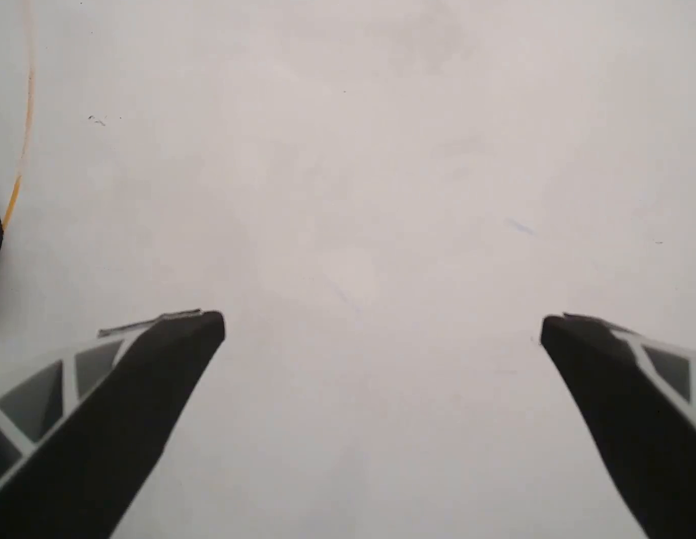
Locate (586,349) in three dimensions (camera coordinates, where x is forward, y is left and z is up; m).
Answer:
(0.088, -0.043, -0.015)

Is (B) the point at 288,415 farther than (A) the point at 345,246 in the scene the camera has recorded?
Yes

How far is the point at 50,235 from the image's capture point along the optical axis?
0.237 metres

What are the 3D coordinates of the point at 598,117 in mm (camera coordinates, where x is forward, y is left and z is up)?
(196, -108, 63)

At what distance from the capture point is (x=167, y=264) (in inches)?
9.16

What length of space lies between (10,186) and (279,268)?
143 mm

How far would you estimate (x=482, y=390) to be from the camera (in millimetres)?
228

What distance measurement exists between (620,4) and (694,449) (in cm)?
19.6

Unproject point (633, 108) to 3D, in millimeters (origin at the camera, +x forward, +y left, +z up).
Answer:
(193, -123, 67)

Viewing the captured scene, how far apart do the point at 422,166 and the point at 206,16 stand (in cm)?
11.8

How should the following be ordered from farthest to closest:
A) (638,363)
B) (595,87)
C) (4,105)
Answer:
1. (4,105)
2. (595,87)
3. (638,363)

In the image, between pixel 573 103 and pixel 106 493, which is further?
pixel 573 103

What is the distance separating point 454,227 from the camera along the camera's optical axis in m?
0.214

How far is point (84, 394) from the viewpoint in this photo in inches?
3.02

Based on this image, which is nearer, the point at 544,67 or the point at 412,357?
the point at 544,67

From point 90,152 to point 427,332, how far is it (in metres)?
0.178

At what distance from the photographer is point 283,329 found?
0.763ft

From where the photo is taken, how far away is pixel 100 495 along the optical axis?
0.079 meters

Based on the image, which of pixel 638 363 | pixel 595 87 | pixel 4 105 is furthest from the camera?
pixel 4 105

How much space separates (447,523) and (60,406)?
21.6 cm

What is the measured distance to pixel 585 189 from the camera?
203mm

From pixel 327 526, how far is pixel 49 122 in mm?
239

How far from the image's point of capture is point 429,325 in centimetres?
22.4
